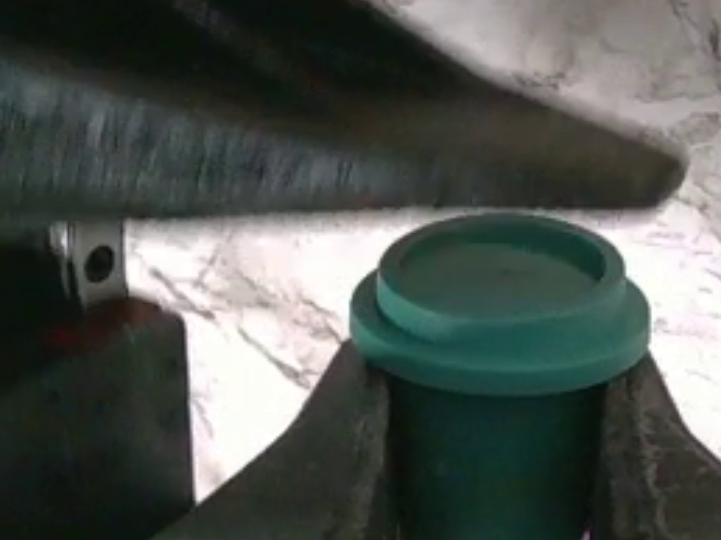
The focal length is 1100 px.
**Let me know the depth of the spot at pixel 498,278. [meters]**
Depth: 0.129 m.

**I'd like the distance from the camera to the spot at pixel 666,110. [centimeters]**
I'd estimate 28.9 cm.

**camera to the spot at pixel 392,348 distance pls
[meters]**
The spot at pixel 392,348 sits about 0.123 m away.

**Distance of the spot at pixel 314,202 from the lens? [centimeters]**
The depth is 11.0 cm.

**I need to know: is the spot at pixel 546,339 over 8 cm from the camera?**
yes

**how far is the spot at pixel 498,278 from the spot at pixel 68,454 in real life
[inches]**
3.0 in or so.

